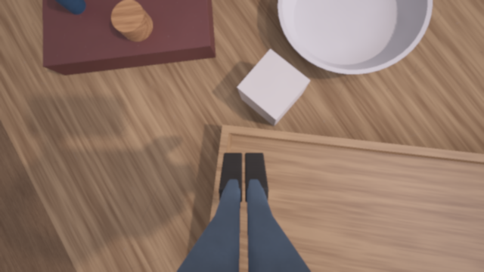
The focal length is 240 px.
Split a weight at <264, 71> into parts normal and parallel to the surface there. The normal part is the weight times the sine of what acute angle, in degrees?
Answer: around 90°
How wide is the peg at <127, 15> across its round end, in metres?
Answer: around 0.026 m
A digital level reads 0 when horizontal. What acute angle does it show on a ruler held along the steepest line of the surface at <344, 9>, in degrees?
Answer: around 0°
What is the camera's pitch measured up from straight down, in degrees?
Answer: around 7°
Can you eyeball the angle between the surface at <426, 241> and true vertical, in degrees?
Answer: around 90°
